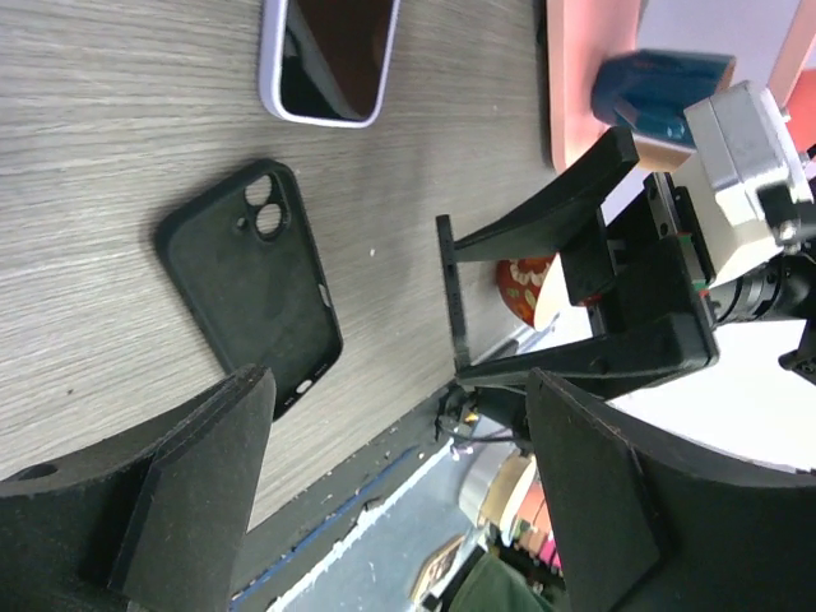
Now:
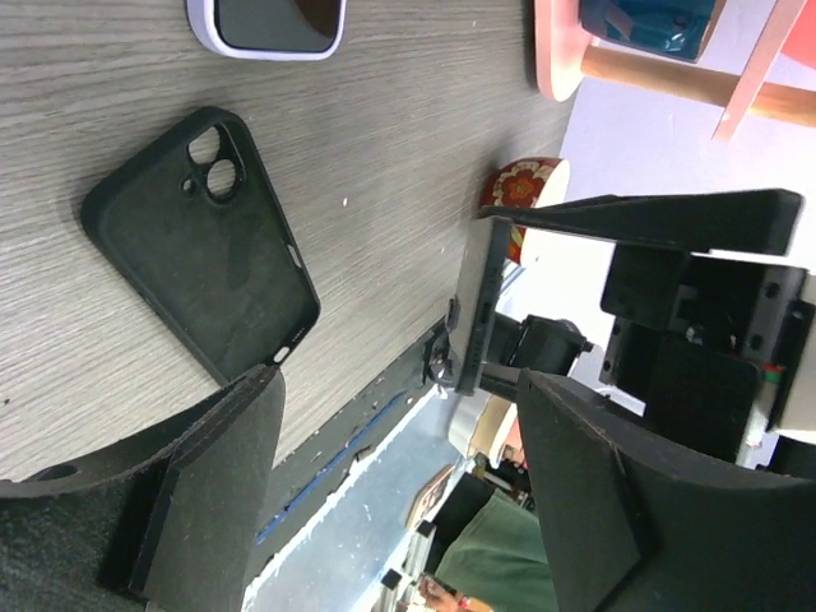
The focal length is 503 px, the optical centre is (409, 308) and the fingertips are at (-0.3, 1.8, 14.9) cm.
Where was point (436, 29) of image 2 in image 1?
[460, 111]
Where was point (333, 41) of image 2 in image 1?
[371, 114]
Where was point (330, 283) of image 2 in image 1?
[354, 326]
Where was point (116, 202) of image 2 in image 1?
[183, 228]
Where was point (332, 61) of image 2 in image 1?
[369, 131]
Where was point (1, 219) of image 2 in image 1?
[95, 234]
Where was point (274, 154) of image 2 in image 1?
[315, 204]
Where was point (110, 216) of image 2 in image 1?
[177, 239]
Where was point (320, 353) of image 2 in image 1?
[339, 393]
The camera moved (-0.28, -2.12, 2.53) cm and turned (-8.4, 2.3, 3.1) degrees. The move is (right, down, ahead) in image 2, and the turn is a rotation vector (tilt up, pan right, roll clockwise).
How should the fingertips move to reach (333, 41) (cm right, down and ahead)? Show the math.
In image 1: (371, 114)
Lens distortion: small, but the parallax is too slight for a reliable depth
Depth by eye ≈ 22.8 cm
Right of the camera ≈ -3.5 cm
Down from the camera ≈ -12.3 cm
Offset = (right, down, depth) - fingertips = (-3.5, -12.3, 22.8) - (-0.3, 1.8, 14.9) = (-3.2, -14.1, 7.9) cm
If I closed now, would that point be between the fingertips? no
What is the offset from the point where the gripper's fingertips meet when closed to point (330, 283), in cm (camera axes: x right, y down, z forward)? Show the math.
In image 1: (354, 326)
Lens distortion: small
Without the rotation = (354, 326) rotated by (8.4, -2.3, -3.1) degrees = (332, 255)
Shift in y = 255 - 283 = -28 px
Pixels from centre = 255 - 308 = -53 px
Depth = (focal length · move down - pixels from centre · move ahead) / shift = (503 · (-2.12) - (-53) · 2.53) / (-28) = (-1066.36 - (-134.09)) / (-28) = -932.27 / (-28) = 33.3 cm
Right of the camera = (x - centre x) · depth / focal length = (330 - 409) · 33.3 / 503 = -5.2 cm
Down from the camera = (y - centre y) · depth / focal length = (283 - 308) · 33.3 / 503 = -1.7 cm
Offset = (right, down, depth) - fingertips = (-5.2, -1.7, 33.3) - (-0.3, 1.8, 14.9) = (-4.9, -3.5, 18.4) cm
If I closed now, would that point be between the fingertips? no
